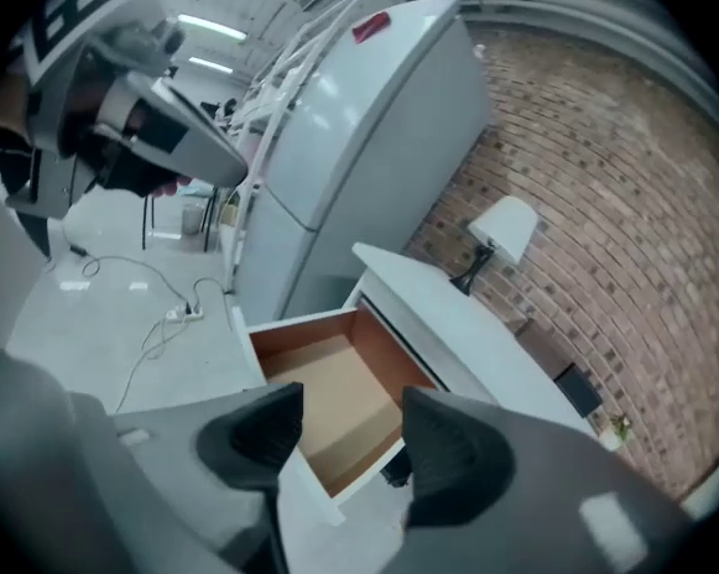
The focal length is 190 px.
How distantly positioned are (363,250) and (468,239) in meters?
0.642

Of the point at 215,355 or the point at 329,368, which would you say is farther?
the point at 215,355

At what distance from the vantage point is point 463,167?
0.767 metres

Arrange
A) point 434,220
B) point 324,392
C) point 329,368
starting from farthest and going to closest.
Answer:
point 434,220 → point 329,368 → point 324,392

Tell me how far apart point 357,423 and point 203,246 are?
162.0 cm

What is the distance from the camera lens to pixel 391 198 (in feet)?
2.042

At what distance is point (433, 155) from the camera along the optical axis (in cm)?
58.8

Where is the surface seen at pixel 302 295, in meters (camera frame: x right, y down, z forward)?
(-0.210, 0.029, 0.672)

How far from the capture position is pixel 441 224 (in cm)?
85.3

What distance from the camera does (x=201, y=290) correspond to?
0.914 meters

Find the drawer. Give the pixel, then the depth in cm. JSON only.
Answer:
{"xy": [332, 392], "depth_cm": 36.9}

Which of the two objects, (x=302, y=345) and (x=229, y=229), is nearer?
(x=302, y=345)

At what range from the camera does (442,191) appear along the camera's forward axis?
841 millimetres

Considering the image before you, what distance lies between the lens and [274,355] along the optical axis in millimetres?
364

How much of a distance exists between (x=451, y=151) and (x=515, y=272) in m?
0.551

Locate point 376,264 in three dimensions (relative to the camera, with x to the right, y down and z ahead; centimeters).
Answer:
(3.3, -4.3, 35.1)

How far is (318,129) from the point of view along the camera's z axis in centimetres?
46.4

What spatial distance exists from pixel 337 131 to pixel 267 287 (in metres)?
0.549
